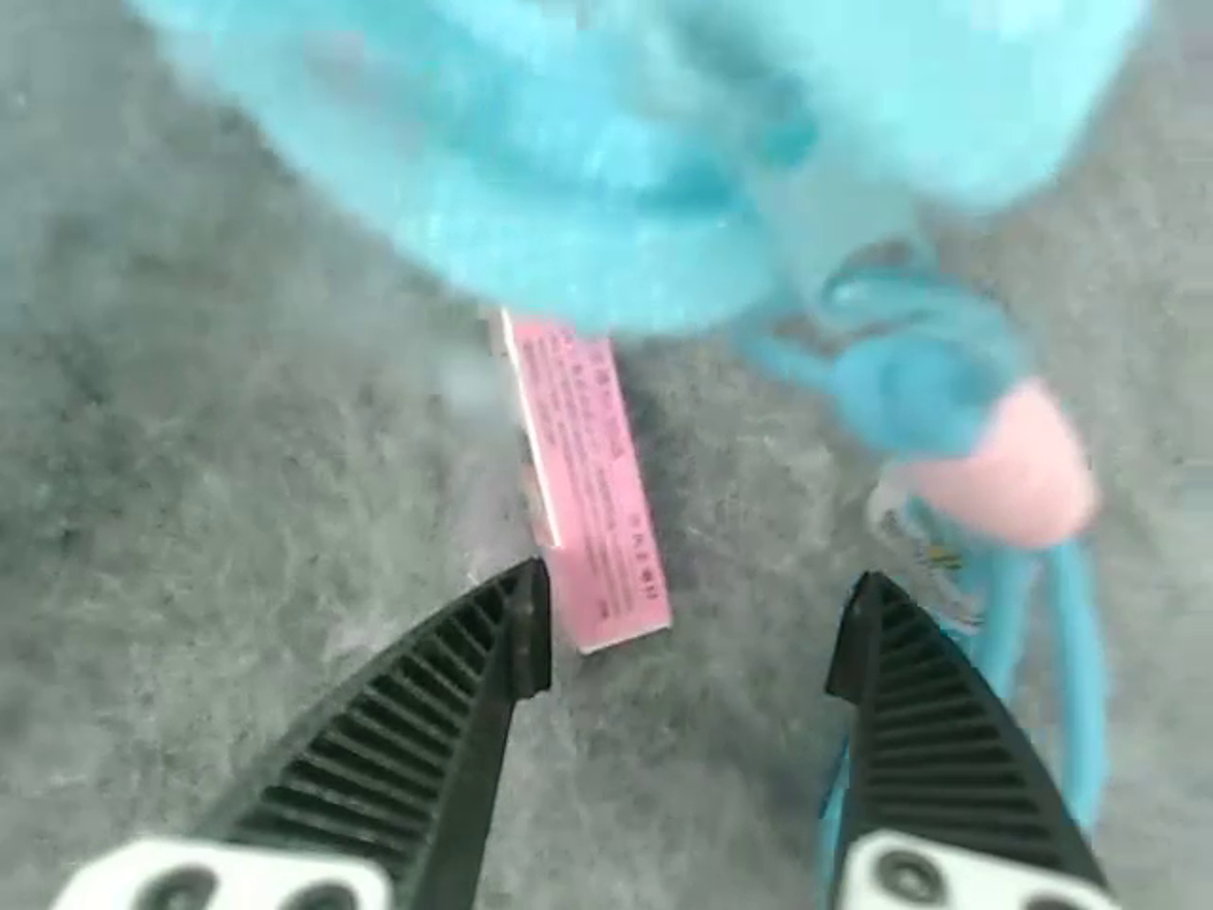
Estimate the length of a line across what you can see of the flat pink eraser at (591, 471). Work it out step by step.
True span ~ 1.8 cm
Endpoints: (526, 487), (635, 461)
Span in pixels = sqrt((635 - 526)**2 + (487 - 461)**2) = 112 px
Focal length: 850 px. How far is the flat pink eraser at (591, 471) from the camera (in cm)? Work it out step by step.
Depth = focal length * true span / span in pixels = 850 * 1.8 / 112 = 13.7 cm
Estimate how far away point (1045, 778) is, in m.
0.088
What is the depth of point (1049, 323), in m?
0.159
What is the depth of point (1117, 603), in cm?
16.4
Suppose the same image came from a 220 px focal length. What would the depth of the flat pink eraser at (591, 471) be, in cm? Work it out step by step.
Depth = focal length * true span / span in pixels = 220 * 1.8 / 112 = 3.5 cm
